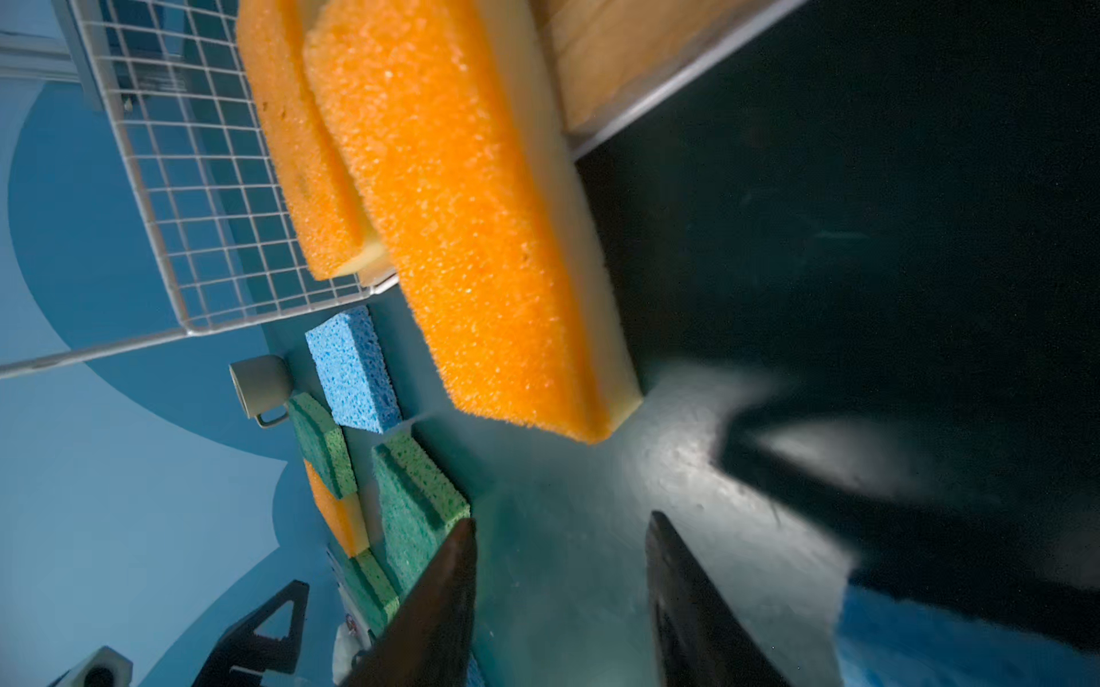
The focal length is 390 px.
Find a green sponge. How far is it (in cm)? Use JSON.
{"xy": [318, 433], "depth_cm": 35.6}
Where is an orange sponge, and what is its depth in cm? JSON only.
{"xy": [429, 82], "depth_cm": 8.2}
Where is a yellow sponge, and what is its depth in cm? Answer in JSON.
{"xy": [341, 511], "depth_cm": 38.7}
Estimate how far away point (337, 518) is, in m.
0.390
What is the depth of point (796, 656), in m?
0.097
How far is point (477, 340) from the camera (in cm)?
10.8
